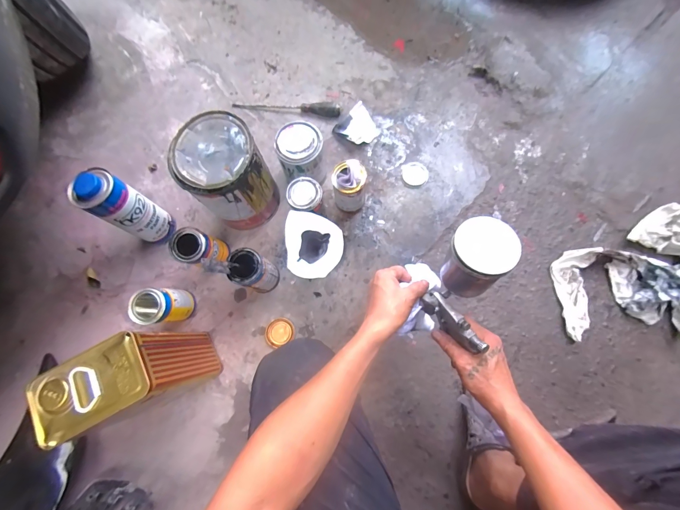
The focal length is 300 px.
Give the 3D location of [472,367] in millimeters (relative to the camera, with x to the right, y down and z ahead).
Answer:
(180, 152, 407)

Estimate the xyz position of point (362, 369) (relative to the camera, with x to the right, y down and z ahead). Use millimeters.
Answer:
(31, 152, 400)

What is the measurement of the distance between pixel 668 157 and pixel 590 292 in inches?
16.01

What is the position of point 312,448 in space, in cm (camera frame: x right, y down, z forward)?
(-3.1, 21.9, 34.0)

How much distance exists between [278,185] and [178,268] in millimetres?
313

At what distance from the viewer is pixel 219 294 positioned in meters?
0.709

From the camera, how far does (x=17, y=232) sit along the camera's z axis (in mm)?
756

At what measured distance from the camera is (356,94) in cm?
81.4

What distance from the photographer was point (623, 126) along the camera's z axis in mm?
778

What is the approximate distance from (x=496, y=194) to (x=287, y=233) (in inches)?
20.40

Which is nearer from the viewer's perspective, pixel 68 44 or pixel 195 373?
pixel 195 373

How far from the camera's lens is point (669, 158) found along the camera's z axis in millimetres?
740

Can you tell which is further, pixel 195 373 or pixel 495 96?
pixel 495 96

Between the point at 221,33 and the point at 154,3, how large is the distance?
0.775 feet

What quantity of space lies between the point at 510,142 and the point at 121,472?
3.815ft

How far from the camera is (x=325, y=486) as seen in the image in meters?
0.374

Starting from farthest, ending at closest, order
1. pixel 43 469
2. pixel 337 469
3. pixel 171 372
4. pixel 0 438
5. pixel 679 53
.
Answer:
pixel 679 53, pixel 0 438, pixel 43 469, pixel 171 372, pixel 337 469

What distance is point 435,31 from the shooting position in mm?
863

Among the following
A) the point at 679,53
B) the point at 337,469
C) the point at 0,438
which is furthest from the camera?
the point at 679,53

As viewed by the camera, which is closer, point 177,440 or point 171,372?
point 171,372

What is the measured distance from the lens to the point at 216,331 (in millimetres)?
689

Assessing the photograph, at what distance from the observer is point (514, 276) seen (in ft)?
2.278

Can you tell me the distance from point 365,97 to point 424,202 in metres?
0.337
